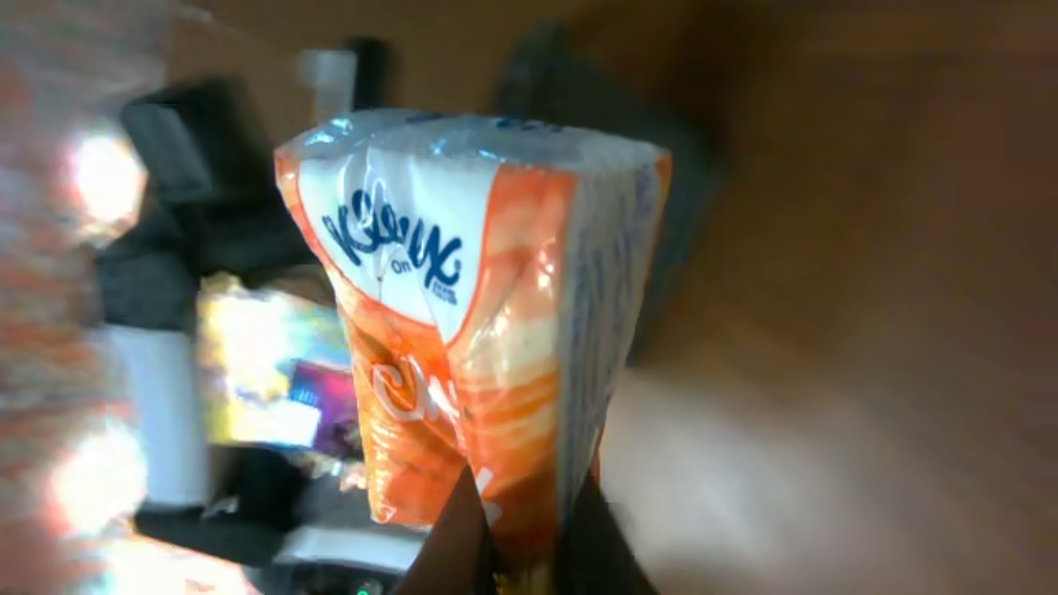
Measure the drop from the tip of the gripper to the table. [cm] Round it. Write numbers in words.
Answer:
Thirty-five centimetres
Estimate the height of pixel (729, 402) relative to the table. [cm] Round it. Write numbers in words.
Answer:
Zero centimetres
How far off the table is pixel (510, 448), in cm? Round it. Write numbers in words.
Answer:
Thirty-six centimetres
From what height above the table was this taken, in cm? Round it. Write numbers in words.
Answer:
Thirty-nine centimetres
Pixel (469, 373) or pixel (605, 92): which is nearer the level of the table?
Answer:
Pixel (605, 92)
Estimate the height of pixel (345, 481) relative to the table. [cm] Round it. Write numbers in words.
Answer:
Thirty-three centimetres
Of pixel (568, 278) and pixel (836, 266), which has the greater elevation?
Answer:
Pixel (568, 278)
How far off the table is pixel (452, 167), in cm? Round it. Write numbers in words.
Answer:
Thirty-eight centimetres
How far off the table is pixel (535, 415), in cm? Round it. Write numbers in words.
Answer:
Thirty-six centimetres
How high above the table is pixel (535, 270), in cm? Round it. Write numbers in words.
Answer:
Thirty-seven centimetres
